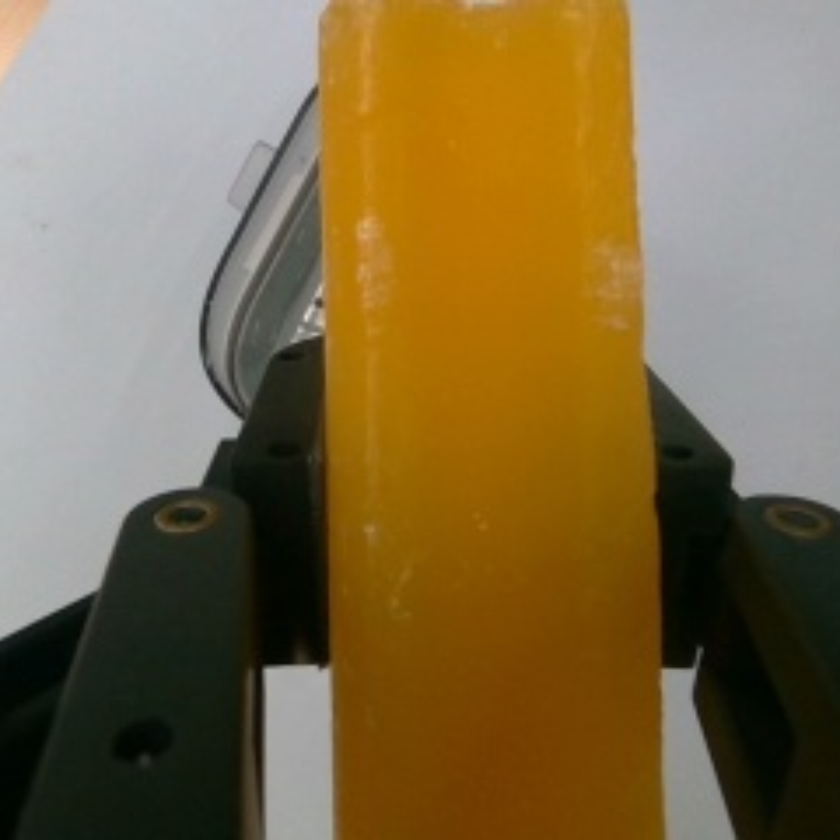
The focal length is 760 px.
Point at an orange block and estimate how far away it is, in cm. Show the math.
Location: (491, 435)
Opposite edges: (327, 424), (649, 416)
Apparent size = sqrt((649 - 327)**2 + (424 - 416)**2) = 322 px
Real size ~ 3.3 cm
Distance = focal length * real size / apparent size = 760 * 3.3 / 322 = 7.8 cm
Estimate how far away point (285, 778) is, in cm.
24.0
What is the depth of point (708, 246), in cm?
25.6
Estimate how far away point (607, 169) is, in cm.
7.8
